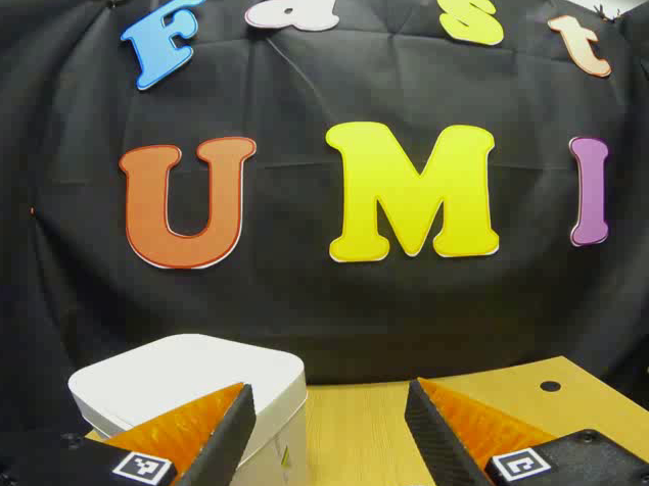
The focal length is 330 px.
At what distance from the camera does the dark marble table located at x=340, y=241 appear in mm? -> No dark marble table in this image
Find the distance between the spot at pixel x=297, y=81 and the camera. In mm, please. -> 588
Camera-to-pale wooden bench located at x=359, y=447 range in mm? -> 442
